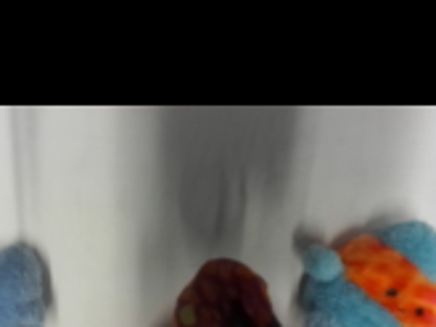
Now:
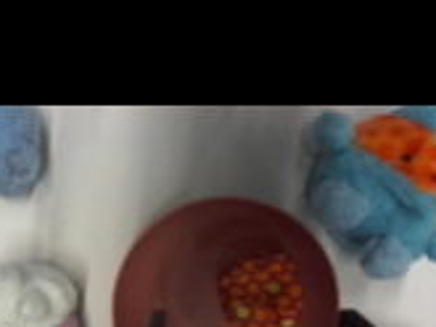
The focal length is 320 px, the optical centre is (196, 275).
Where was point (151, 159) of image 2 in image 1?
[149, 283]
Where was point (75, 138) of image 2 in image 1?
[74, 272]
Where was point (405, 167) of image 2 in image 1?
[391, 303]
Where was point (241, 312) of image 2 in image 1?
out of view
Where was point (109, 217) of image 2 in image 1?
out of view
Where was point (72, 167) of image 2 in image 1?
[75, 298]
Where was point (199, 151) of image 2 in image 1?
[194, 271]
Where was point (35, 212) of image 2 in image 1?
out of view
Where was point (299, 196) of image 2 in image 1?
[293, 301]
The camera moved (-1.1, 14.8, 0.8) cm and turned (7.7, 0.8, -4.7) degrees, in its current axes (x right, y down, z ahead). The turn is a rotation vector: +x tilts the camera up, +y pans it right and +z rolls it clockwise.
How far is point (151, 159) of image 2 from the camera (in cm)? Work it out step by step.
In image 1: (149, 283)
Lens distortion: small
With the camera's turn undone = (149, 283) rotated by (-7.7, -0.8, 4.7) degrees = (142, 322)
Parallax in y = 322 - 159 = 163 px
Pixels from centre = 322 - 275 = 47 px
Depth = (focal length × move down - pixels from centre × move ahead) / parallax = (320 × 14.8 - 47 × 0.8) / 163 = (4736 - 37.6) / 163 = 4698.4 / 163 = 28.8 cm
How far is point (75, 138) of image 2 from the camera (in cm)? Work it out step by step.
In image 1: (74, 272)
Lens distortion: small
With the camera's turn undone = (74, 272) rotated by (-7.7, -0.8, 4.7) degrees = (67, 305)
Parallax in y = 305 - 138 = 167 px
Pixels from centre = 305 - 275 = 30 px
Depth = (focal length × move down - pixels from centre × move ahead) / parallax = (320 × 14.8 - 30 × 0.8) / 167 = (4736 - 24) / 167 = 4712 / 167 = 28.2 cm
